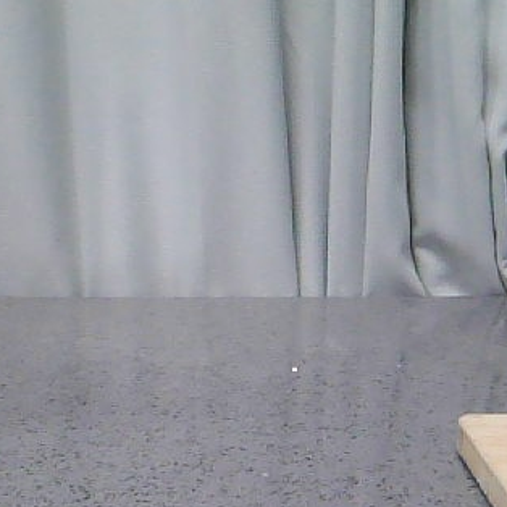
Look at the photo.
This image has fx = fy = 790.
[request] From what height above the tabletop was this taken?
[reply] ~173mm.
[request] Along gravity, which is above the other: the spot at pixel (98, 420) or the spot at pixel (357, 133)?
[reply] The spot at pixel (357, 133).
